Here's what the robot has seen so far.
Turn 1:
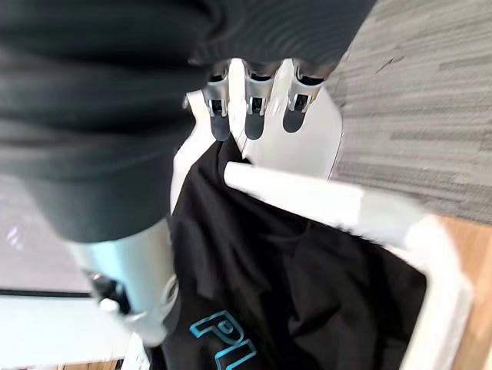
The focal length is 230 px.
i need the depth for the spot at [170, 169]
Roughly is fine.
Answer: 7cm.
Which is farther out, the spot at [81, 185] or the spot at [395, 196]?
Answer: The spot at [395, 196].
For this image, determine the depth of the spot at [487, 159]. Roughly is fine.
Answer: 60cm.
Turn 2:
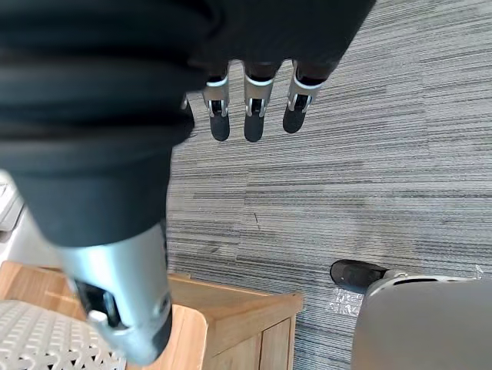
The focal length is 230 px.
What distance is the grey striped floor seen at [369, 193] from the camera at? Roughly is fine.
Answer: 58cm.
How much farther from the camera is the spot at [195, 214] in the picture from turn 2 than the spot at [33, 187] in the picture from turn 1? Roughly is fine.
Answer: 73cm.
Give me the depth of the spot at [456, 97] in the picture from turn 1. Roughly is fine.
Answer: 68cm.
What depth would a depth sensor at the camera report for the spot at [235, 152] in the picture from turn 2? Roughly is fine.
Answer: 78cm.
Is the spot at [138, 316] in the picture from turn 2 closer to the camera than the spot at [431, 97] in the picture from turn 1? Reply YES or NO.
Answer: YES.
